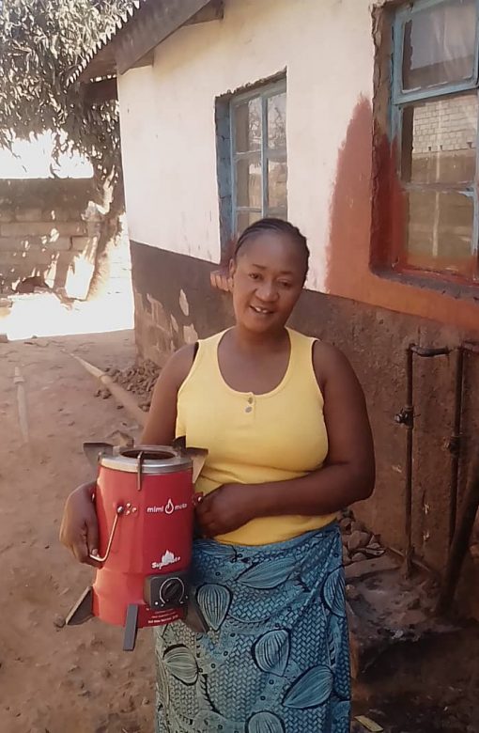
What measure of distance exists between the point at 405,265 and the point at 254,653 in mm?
1934

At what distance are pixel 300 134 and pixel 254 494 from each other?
8.61 ft

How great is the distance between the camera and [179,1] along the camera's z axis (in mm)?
4105

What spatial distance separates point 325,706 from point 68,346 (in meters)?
7.83

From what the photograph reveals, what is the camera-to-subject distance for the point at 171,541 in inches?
51.3

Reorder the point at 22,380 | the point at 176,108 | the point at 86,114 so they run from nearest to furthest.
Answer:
1. the point at 176,108
2. the point at 22,380
3. the point at 86,114

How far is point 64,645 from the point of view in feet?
9.68

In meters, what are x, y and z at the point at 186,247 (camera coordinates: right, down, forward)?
(-0.43, -0.96, 5.73)

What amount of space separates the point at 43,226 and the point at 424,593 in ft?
35.8

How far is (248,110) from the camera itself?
4570 millimetres

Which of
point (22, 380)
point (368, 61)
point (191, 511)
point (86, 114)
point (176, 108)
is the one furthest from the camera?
point (86, 114)

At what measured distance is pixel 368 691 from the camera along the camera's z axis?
8.00ft

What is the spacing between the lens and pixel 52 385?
696cm

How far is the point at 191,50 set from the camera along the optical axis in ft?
16.7

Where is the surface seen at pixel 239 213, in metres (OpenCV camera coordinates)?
(0.00, -1.05, 4.88)

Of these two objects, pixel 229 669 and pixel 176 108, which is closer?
pixel 229 669

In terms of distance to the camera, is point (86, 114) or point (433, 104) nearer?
point (433, 104)

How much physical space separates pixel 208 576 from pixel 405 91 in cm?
212

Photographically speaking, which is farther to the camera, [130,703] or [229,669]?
[130,703]

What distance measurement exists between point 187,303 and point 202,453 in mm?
4565

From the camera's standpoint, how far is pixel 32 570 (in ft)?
11.6

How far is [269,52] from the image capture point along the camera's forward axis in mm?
3844

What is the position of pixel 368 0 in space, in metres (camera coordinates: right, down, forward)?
(0.51, -1.46, 2.83)
